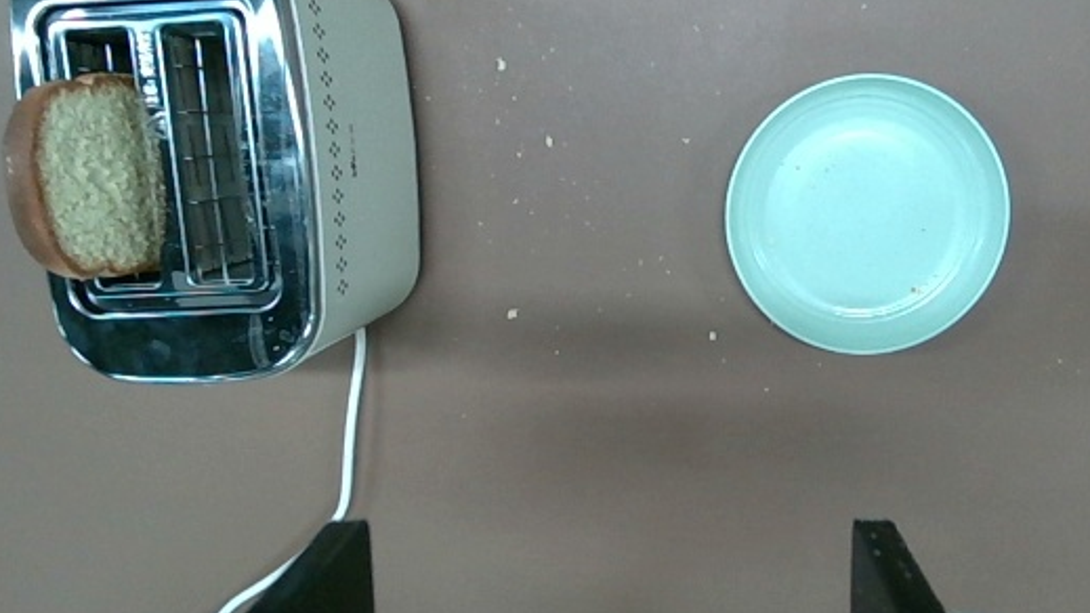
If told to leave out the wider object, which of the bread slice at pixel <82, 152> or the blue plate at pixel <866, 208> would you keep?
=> The bread slice
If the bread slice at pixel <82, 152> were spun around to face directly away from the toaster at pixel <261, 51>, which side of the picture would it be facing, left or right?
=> Left
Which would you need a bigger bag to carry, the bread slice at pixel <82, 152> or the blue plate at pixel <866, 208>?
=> The blue plate
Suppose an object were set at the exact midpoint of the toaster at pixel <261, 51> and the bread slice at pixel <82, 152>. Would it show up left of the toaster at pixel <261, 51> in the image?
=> Yes
